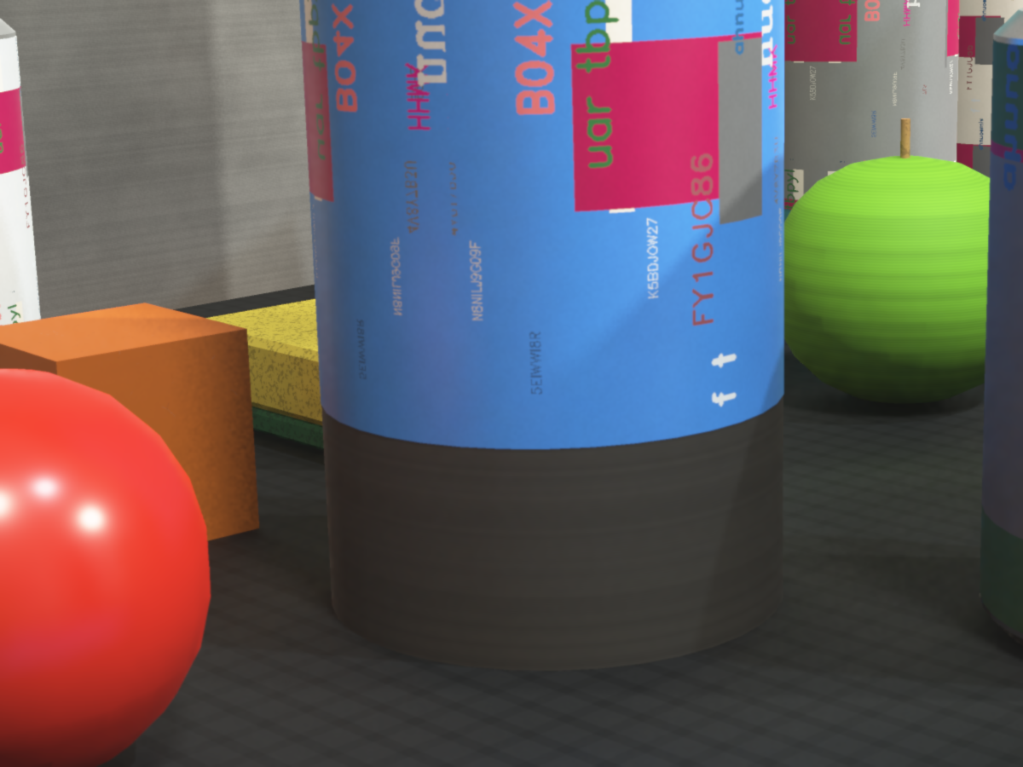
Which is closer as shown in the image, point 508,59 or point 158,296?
point 508,59

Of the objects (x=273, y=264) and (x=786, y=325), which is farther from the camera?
(x=273, y=264)

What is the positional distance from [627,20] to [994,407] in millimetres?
94

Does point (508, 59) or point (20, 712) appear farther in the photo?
point (508, 59)

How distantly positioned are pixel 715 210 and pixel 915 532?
11.2cm

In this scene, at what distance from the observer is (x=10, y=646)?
26.8cm

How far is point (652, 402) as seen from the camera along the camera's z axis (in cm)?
33.4

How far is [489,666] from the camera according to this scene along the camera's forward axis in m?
0.344

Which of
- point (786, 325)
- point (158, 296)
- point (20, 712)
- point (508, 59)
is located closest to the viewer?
point (20, 712)

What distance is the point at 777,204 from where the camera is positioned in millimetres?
351

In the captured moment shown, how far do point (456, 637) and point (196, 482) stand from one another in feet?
0.315

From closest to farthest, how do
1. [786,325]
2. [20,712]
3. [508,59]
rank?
[20,712]
[508,59]
[786,325]

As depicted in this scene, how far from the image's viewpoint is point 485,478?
1.102 feet

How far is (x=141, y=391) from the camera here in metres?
0.406

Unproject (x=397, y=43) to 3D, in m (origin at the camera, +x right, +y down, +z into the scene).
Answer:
(-0.019, -0.056, 0.325)

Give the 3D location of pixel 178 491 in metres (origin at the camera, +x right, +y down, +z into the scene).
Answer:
(-0.050, 0.016, 0.294)

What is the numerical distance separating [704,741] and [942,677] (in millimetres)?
49

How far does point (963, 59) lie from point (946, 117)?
20.4 centimetres

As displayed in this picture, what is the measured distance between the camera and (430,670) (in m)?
0.344

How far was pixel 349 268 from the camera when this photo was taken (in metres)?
0.343

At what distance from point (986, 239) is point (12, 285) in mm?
238

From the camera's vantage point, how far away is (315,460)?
484 millimetres

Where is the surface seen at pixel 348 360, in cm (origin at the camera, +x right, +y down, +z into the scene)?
(-2.9, -0.4, 34.9)
